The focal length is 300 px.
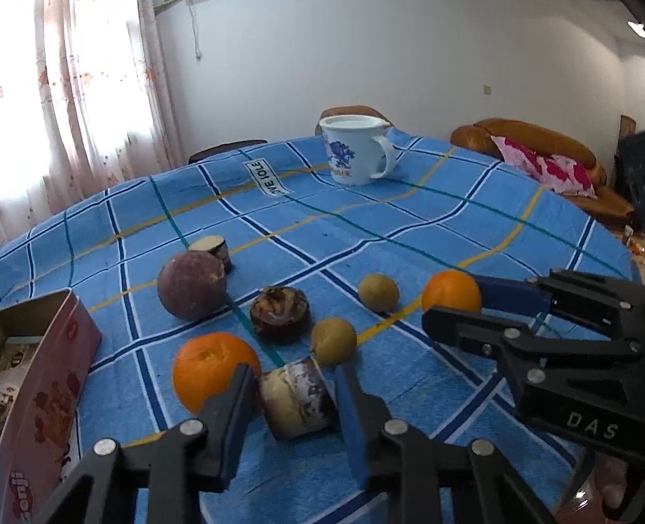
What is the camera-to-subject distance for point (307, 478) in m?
0.101

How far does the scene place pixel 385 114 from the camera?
2291 millimetres

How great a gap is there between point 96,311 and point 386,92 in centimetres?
260.6

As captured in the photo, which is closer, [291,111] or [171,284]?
[171,284]

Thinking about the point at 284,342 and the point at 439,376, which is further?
the point at 284,342

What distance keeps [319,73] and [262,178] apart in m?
2.205

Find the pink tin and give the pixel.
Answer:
(39, 402)

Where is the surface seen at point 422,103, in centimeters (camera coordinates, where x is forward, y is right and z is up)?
(223.4, 90.3, 142.5)

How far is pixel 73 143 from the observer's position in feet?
3.178

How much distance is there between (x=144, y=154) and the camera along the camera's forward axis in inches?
66.72

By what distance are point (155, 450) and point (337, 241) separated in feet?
0.763

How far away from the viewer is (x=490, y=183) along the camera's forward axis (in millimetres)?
331

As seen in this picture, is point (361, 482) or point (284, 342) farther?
point (284, 342)

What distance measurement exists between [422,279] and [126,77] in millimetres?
2256

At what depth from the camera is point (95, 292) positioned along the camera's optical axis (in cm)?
23.0

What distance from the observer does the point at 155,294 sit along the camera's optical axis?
0.222m

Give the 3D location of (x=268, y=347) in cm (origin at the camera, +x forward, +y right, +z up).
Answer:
(17.1, -3.3, -5.2)

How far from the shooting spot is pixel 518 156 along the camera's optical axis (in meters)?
1.768
